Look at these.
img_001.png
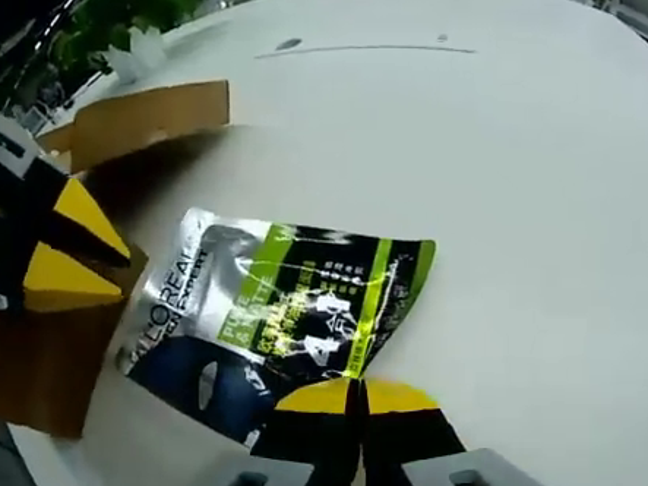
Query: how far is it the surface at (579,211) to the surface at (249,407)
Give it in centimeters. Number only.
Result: 21.1
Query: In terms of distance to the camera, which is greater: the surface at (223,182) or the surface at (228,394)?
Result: surface at (223,182)
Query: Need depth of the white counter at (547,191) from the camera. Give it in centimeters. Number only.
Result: 15.0
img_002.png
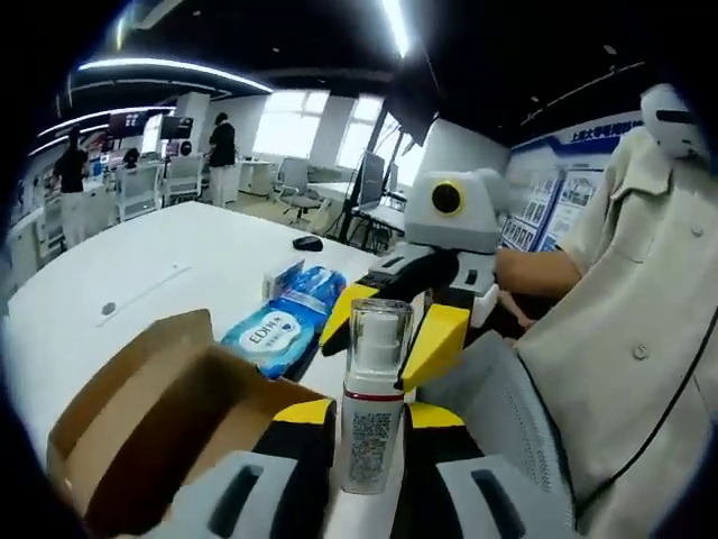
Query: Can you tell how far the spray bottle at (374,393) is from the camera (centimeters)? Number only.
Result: 9.4
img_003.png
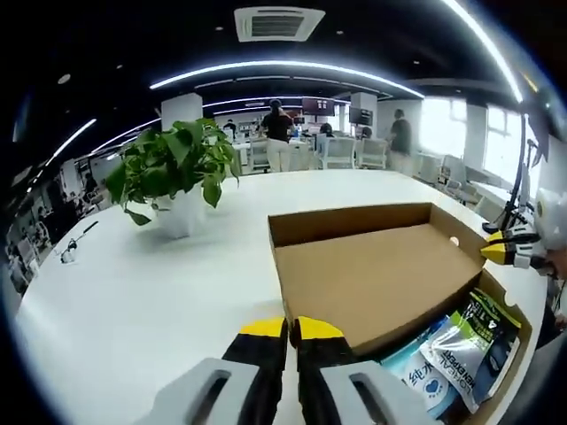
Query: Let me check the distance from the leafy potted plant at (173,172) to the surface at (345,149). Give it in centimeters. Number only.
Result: 254.0
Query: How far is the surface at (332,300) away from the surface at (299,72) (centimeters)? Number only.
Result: 517.1
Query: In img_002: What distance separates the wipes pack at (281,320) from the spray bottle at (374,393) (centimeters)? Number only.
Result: 30.2
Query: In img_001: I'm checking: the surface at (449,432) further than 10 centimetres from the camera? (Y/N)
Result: N
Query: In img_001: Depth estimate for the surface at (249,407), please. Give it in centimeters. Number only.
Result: 12.7
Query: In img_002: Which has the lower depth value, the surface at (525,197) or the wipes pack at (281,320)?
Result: wipes pack at (281,320)
